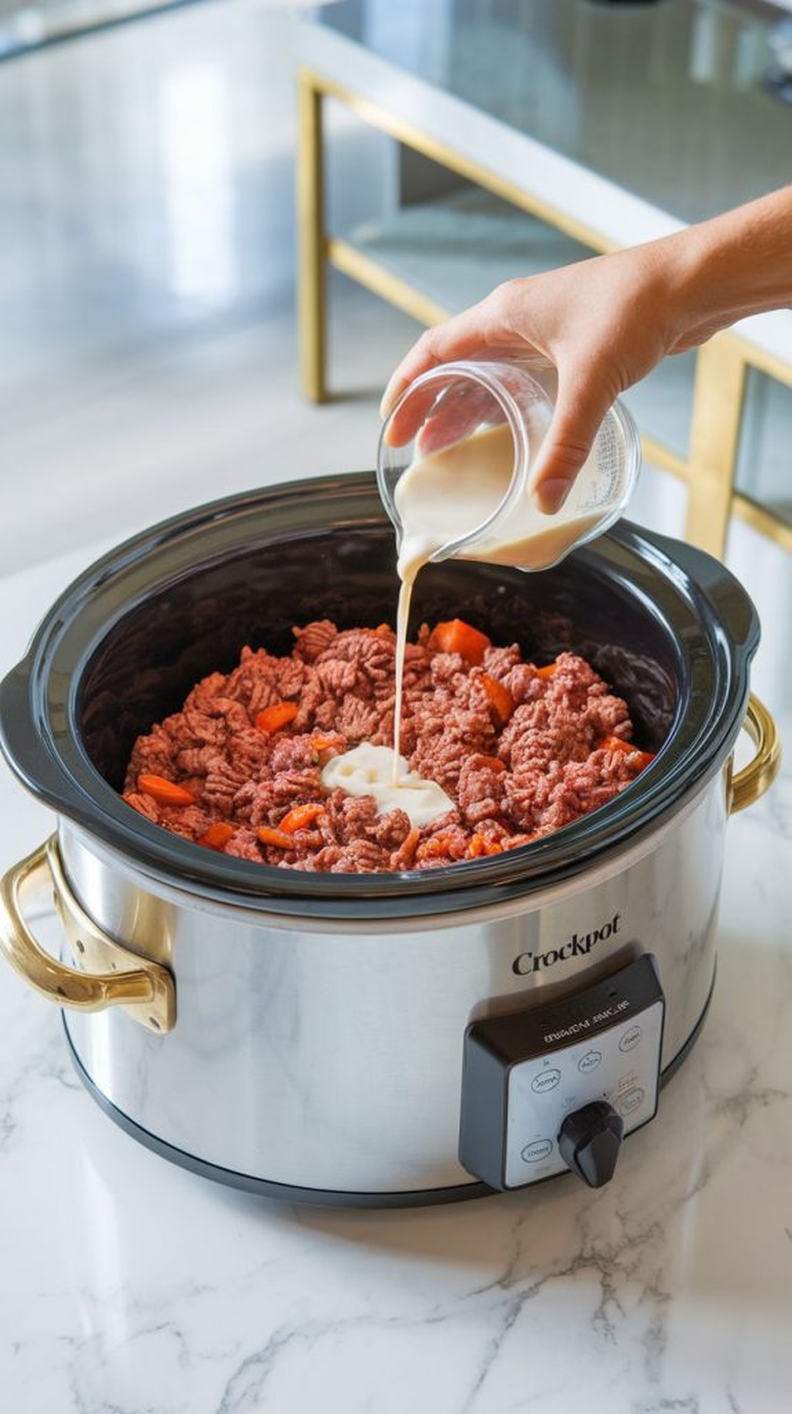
true width of the glass measuring cup:
0.1m
the slow cooker control panel length estimate:
0.1m
camera range to the glass measuring cup:
1.3m
